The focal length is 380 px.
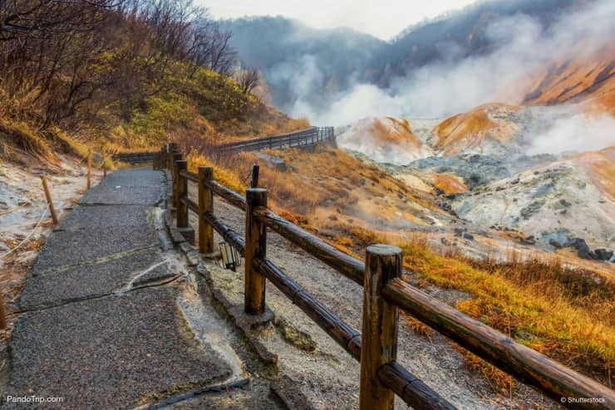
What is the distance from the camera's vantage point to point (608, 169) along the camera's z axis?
1156 inches

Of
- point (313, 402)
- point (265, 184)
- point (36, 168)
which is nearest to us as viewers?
point (313, 402)

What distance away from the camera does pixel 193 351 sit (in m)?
2.78

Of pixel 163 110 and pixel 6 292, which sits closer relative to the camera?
pixel 6 292

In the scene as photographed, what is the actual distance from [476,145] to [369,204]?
35195 millimetres

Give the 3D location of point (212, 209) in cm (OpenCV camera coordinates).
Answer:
(-120, 6, 475)

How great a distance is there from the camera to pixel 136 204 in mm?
7246

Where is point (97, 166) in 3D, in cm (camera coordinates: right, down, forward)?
(-722, -133, 1298)

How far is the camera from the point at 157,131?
22953 millimetres

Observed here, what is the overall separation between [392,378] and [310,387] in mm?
1245

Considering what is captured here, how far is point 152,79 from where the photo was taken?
26.7m

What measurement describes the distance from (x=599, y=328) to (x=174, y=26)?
32402 mm

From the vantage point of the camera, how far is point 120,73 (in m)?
22.2

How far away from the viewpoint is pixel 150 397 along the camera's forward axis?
2287 millimetres

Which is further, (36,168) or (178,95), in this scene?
(178,95)

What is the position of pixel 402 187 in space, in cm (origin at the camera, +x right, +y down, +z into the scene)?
(738, -132, 2927)

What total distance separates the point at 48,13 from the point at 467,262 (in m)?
11.3

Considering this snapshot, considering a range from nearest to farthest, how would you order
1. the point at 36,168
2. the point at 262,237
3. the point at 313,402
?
the point at 313,402, the point at 262,237, the point at 36,168

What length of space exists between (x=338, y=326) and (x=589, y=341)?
445cm

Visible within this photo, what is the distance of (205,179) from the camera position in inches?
182

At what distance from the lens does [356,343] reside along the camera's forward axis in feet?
6.75

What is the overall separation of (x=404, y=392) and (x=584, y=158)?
3834 cm

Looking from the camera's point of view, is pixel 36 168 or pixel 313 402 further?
pixel 36 168
